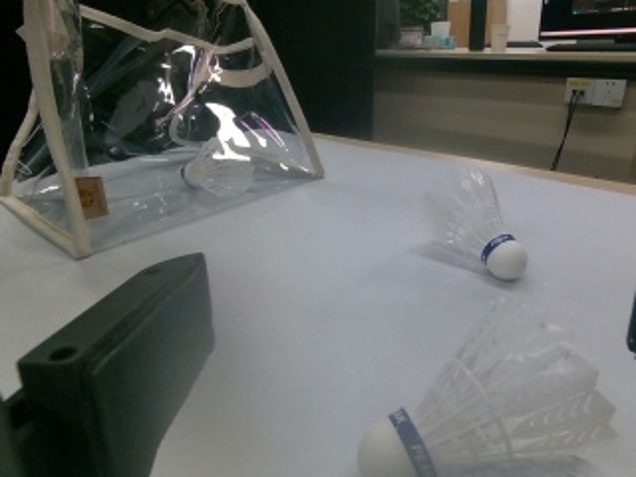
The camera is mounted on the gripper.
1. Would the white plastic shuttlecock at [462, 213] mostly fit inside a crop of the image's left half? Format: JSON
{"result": "no"}
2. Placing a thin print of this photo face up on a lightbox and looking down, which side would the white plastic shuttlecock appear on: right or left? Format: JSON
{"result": "right"}
